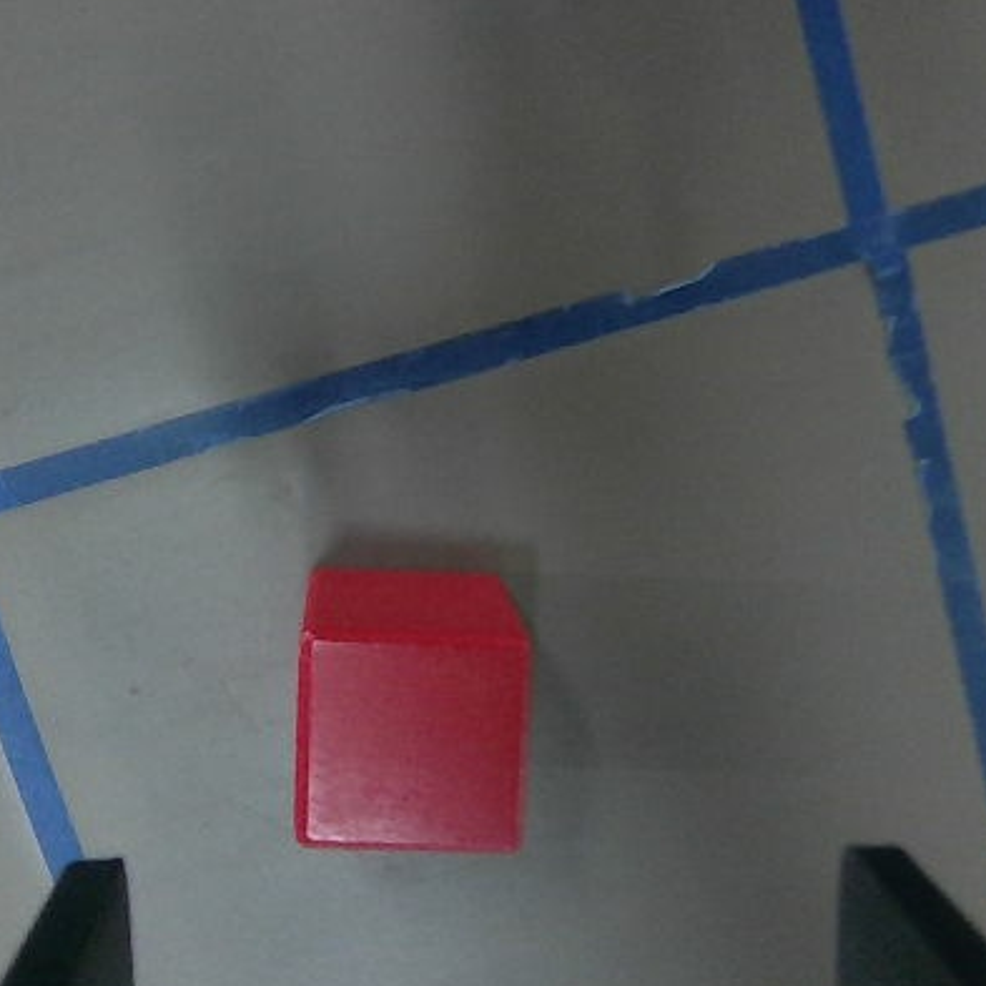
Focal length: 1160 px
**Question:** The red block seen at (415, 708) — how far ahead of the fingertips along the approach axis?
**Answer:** About 3.0 in

